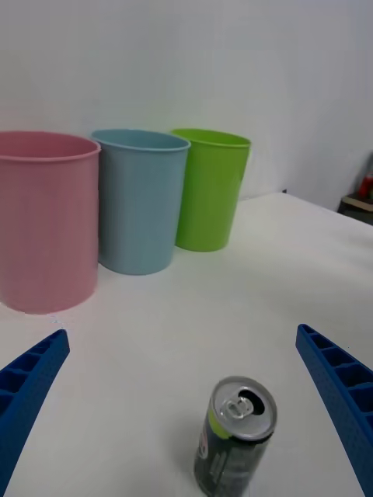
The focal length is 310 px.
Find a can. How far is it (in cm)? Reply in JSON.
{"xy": [235, 446], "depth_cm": 22.1}
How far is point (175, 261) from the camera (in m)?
0.60
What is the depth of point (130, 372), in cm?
36.8
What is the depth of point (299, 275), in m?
0.61
